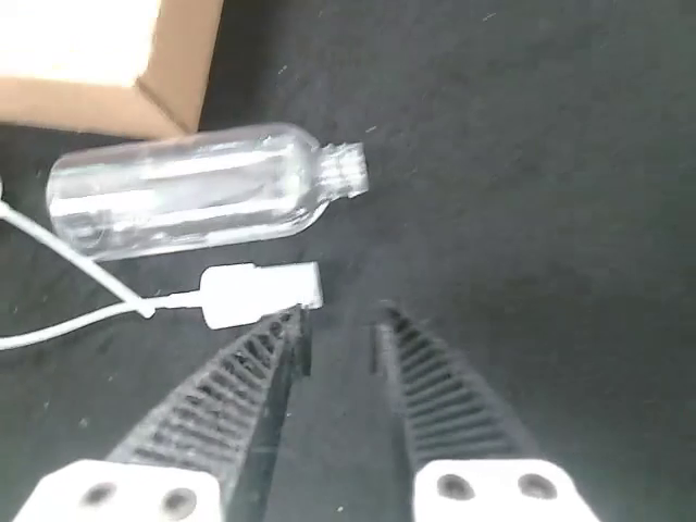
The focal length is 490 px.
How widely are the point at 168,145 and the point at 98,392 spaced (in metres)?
0.10

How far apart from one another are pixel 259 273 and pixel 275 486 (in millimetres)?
81

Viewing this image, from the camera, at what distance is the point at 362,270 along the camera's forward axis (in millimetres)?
199

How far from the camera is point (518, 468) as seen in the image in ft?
0.26

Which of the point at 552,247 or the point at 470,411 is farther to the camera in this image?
the point at 552,247

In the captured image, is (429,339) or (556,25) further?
(556,25)

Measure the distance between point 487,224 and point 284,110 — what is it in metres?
0.10

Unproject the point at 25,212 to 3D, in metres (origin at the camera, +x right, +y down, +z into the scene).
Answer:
(-0.140, -0.019, 0.220)

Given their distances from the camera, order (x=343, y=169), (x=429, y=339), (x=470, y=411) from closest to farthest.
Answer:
1. (x=470, y=411)
2. (x=429, y=339)
3. (x=343, y=169)

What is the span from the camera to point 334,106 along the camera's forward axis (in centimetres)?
21.4

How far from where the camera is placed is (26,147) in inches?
8.85

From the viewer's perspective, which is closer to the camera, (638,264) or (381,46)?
(638,264)

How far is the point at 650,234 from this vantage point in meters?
0.19

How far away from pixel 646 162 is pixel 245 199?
15.7cm

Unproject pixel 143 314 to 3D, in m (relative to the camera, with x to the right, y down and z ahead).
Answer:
(-0.082, 0.025, 0.205)

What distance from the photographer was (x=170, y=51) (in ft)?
0.61

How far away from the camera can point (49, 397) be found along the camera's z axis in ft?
0.67

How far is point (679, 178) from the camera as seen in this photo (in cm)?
19.4

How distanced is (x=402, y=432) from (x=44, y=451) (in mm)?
176

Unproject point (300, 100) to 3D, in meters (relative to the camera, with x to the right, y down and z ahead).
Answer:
(-0.018, -0.068, 0.216)

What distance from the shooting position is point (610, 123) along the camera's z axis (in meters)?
0.20

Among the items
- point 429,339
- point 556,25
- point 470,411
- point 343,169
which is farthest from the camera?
point 556,25
